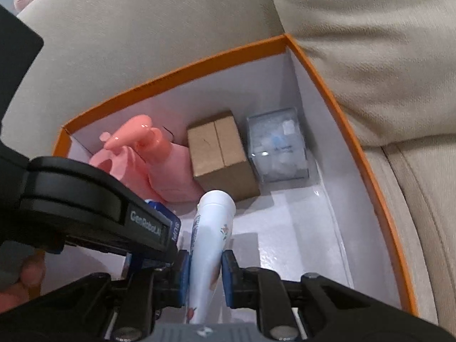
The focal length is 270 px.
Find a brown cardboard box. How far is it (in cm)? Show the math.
Pixel: (221, 166)
Edge pixels: (193, 172), (245, 154)
Size in pixels = √((245 − 193)² + (172 − 154)²) = 55 px
True size ≈ 4.4 cm
Distance from the camera = focal length × true size / size in pixels = 270 × 4.4 / 55 = 21.6 cm
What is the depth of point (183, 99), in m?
0.223
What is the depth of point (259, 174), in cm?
23.6
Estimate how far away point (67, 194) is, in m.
0.074
